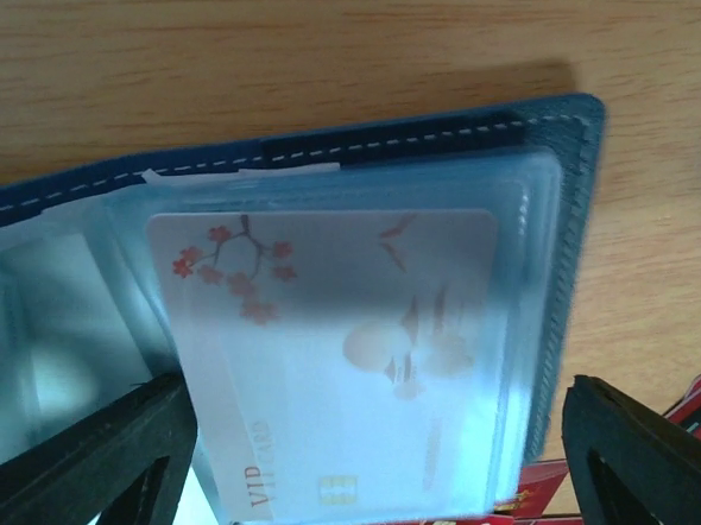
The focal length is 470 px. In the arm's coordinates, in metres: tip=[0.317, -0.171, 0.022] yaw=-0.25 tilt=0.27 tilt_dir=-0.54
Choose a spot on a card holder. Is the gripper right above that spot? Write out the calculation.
Card holder: at (559, 130)
Going straight down, the gripper lands at: (379, 401)
Offset right in the picture ≈ 0.035 m
Offset up in the picture ≈ 0.051 m
Picture right, in the arm's axes = (cos(yaw), sin(yaw)) = (cos(-0.25), sin(-0.25)) = (0.969, -0.247)
Picture up, in the arm's axes = (-sin(yaw), cos(yaw)) = (0.247, 0.969)
Move = offset right × picture right + offset up × picture up = 0.035 × (0.969, -0.247) + 0.051 × (0.247, 0.969) = (0.047, 0.041) m
Target = tip + move = (0.317, -0.171) + (0.047, 0.041) = (0.364, -0.130) m
Distance to move = √(0.047² + 0.041²) = 0.062 m
Lined up (within 0.02 m)? 0.062 ≥ 0.02, so no
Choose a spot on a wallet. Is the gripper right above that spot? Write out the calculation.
Wallet: at (354, 290)
Going straight down, the gripper lands at: (379, 401)
Offset right in the picture ≈ -0.004 m
Offset up in the picture ≈ 0.029 m
Picture right, in the arm's axes = (cos(yaw), sin(yaw)) = (cos(-0.25), sin(-0.25)) = (0.969, -0.247)
Picture up, in the arm's axes = (-sin(yaw), cos(yaw)) = (0.247, 0.969)
Move = offset right × picture right + offset up × picture up = -0.004 × (0.969, -0.247) + 0.029 × (0.247, 0.969) = (0.003, 0.029) m
Target = tip + move = (0.317, -0.171) + (0.003, 0.029) = (0.320, -0.142) m
Distance to move = √(0.003² + 0.029²) = 0.029 m
Lined up (within 0.02 m)? 0.029 ≥ 0.02, so no
